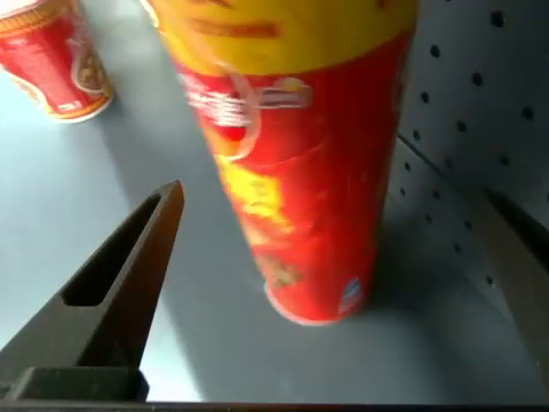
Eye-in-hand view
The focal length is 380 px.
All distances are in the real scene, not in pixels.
<question>What's the as-the-crow-flies distance from the point at (291, 53) to the point at (275, 187)?</question>
<answer>1.8in.</answer>
<question>The point at (469, 57) or the point at (291, 53), farther from camera?</question>
<answer>The point at (469, 57).</answer>
<question>Let me know the depth of the point at (275, 262).</question>
<answer>6.3in.</answer>
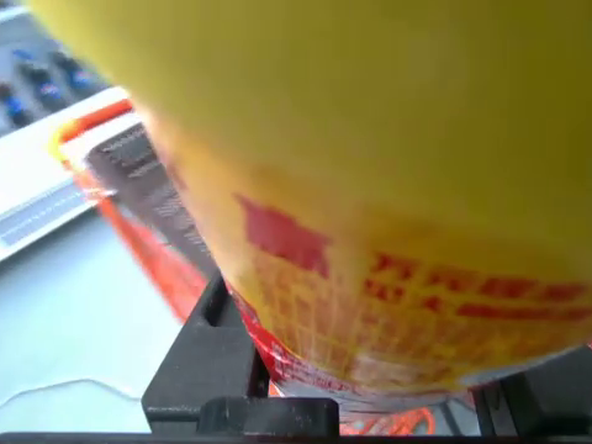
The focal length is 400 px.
<question>What's the as-the-crow-flies distance from the point at (115, 136) to the point at (102, 116)?</question>
<answer>1.4in.</answer>
<question>Let me know the depth of the point at (102, 116).</question>
<answer>24.9in.</answer>
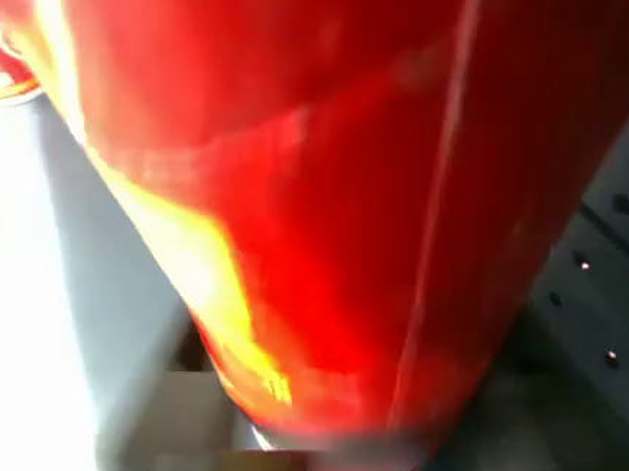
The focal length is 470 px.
<question>What's the as-the-crow-flies distance from the point at (15, 204) to the point at (110, 285)?</question>
<answer>3.8in.</answer>
<question>Let me know the depth of the point at (15, 204).</question>
<answer>10.7in.</answer>
